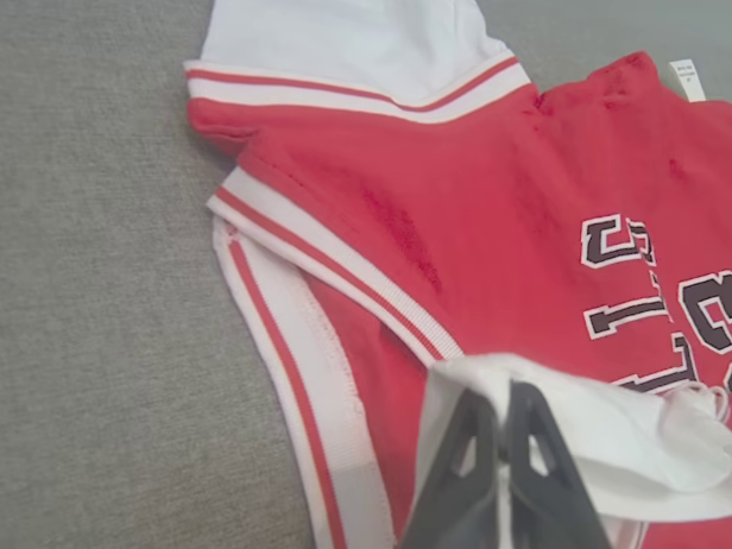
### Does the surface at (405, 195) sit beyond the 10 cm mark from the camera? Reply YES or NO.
YES

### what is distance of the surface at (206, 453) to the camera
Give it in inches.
6.4 in

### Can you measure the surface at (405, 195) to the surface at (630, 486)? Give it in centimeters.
12.7 cm

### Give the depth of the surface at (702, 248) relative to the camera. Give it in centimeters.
28.6 cm

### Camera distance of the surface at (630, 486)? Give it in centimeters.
12.2 cm

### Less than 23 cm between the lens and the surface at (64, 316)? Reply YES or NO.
YES

